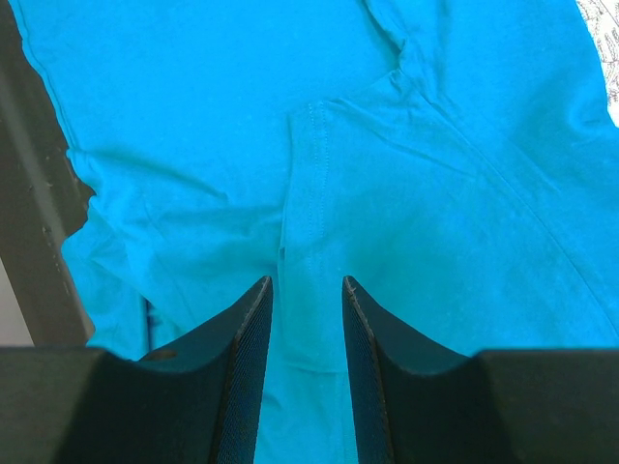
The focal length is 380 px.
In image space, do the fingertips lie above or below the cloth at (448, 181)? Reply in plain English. The fingertips appear below the cloth at (448, 181) in the photo.
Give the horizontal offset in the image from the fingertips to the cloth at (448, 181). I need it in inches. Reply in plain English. Lining my fingers up with the cloth at (448, 181) takes a sideways move of 3.0 inches to the right.
